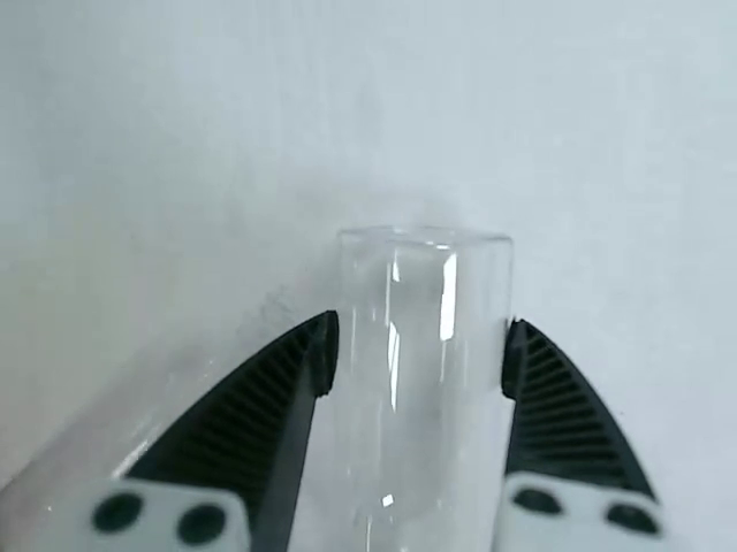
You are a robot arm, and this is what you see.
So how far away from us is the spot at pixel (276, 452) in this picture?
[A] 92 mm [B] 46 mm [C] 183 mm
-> [A]
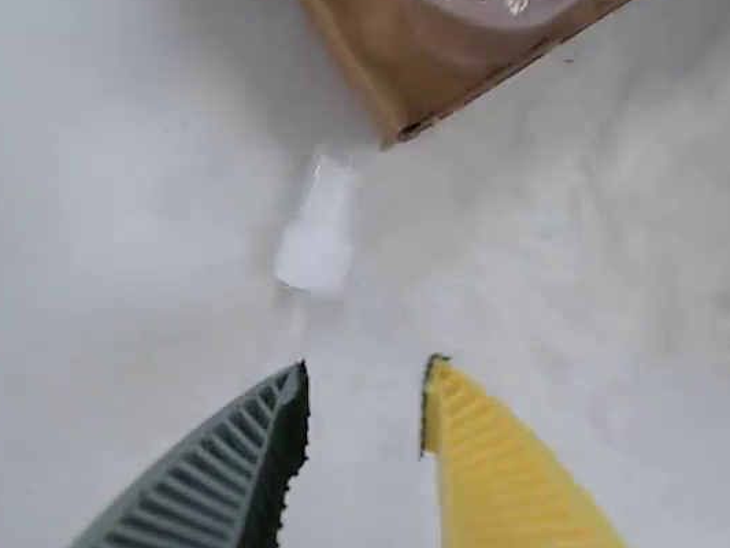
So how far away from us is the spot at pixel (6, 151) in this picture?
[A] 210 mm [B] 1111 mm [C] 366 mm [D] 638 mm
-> [A]
